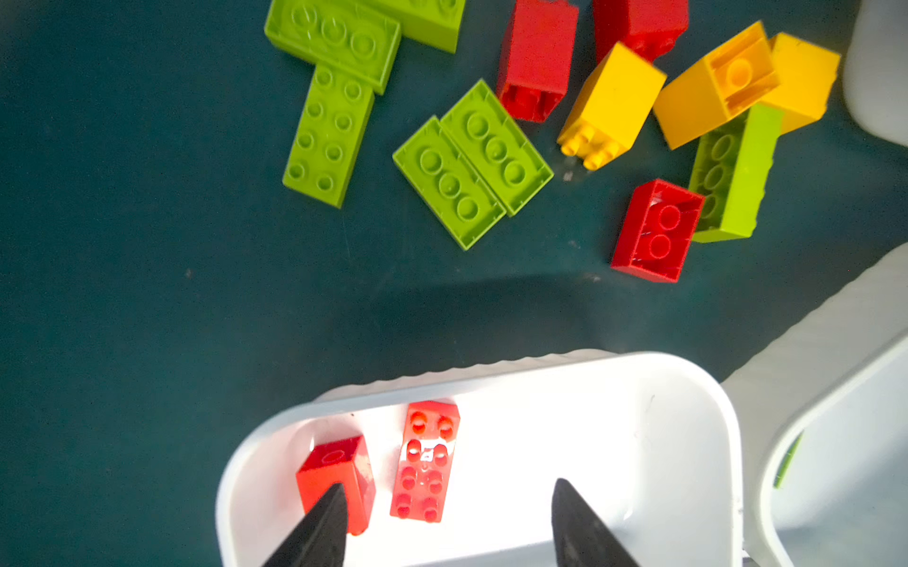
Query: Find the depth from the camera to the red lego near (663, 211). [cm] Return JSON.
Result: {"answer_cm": 18.3}
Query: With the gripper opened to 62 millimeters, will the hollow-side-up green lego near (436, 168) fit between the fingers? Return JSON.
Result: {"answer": true}
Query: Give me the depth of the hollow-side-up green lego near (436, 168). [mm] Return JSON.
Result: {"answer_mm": 181}
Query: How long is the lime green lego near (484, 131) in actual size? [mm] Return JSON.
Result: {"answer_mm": 64}
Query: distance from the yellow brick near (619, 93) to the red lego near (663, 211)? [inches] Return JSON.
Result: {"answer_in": 2.6}
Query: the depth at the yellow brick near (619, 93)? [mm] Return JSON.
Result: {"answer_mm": 162}
